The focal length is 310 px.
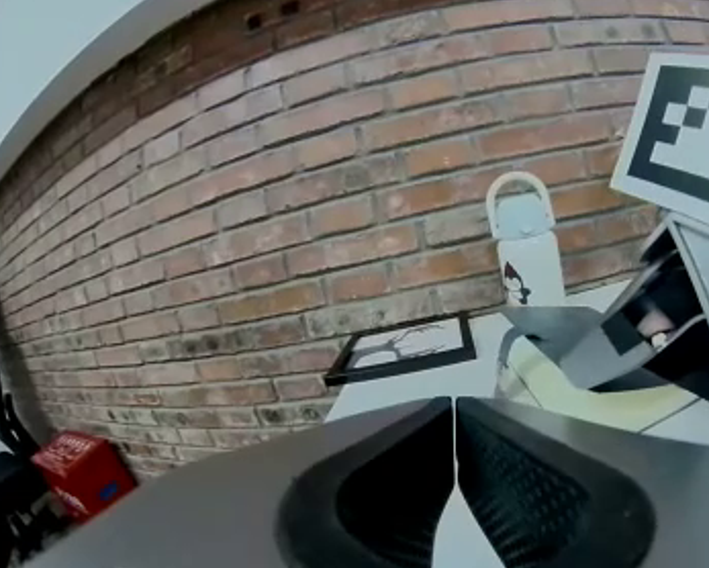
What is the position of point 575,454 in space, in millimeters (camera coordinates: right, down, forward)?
(48, 43, 56)

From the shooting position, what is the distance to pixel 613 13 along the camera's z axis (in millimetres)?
287

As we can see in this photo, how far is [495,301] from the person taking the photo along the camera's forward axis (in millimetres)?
480

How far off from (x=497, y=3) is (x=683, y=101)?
0.516 m

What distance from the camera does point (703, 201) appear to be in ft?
0.187

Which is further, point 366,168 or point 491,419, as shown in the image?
point 366,168

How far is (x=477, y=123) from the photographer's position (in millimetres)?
420

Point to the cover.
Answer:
[591,393]

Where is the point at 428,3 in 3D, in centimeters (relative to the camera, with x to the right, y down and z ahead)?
(9.1, -47.7, 39.1)

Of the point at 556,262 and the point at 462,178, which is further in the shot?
the point at 462,178

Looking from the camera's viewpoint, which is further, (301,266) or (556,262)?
(301,266)

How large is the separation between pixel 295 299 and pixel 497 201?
0.390 m

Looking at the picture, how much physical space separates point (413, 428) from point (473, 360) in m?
0.310

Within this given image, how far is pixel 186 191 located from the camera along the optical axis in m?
0.603

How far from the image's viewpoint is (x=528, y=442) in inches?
2.65

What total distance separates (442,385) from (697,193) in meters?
0.318

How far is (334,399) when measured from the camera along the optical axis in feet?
2.017

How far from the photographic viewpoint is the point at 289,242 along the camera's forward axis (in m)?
0.560
